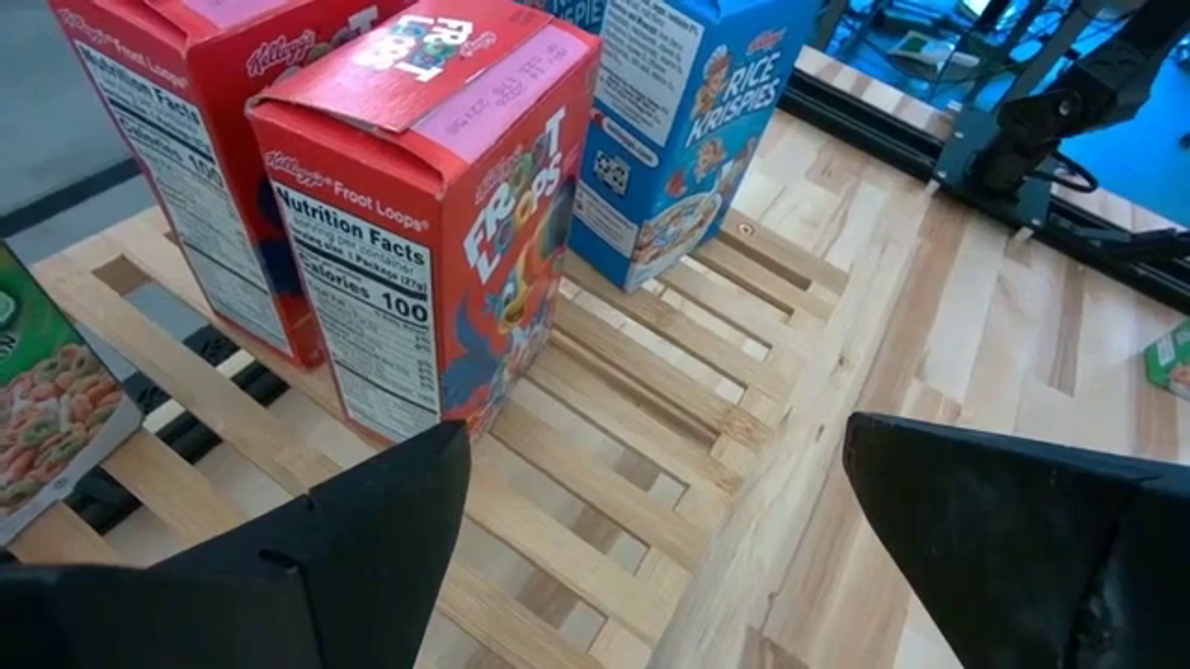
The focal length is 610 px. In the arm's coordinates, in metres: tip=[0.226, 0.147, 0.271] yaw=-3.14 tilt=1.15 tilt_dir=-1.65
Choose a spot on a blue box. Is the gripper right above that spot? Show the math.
Blue box: pixel (679, 116)
Where the gripper would land: (573, 643)
Offset right in the picture ≈ 0.013 m
Offset up in the picture ≈ 0.122 m
Picture right, in the arm's axes = (cos(yaw), sin(yaw)) = (cos(-3.14), sin(-3.14)) = (-1.000, -0.002)
Picture up, in the arm's axes = (-sin(yaw), cos(yaw)) = (0.002, -1.000)
Move = offset right * picture right + offset up * picture up = 0.013 * (-1.000, -0.002) + 0.122 * (0.002, -1.000) = (-0.013, -0.122) m
New position = tip + move = (0.226, 0.147) + (-0.013, -0.122) = (0.213, 0.025) m
Distance to move = sqrt((-0.013)^2 + (-0.122)^2) = 0.123 m
Lined up (within 0.02 m)? 0.123 >= 0.02, so no
